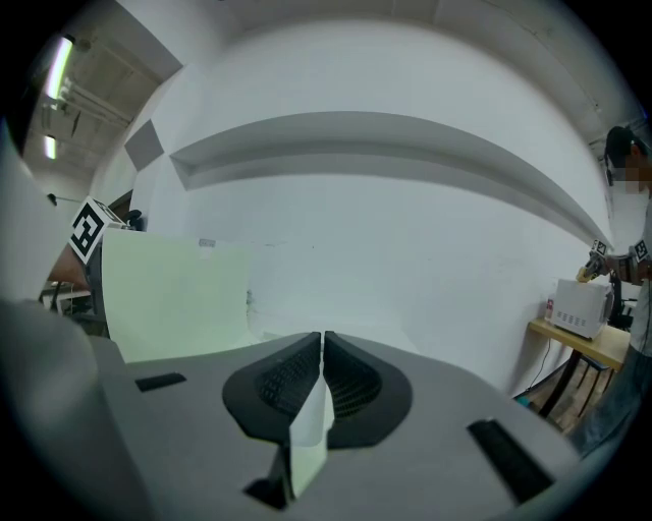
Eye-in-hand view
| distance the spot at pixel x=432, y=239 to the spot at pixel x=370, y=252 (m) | 0.249 |
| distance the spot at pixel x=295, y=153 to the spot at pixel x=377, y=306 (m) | 0.700 |
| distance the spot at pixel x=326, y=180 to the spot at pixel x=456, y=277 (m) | 0.640 |
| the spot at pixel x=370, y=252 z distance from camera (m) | 0.542 |
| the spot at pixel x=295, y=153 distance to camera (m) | 0.568 |
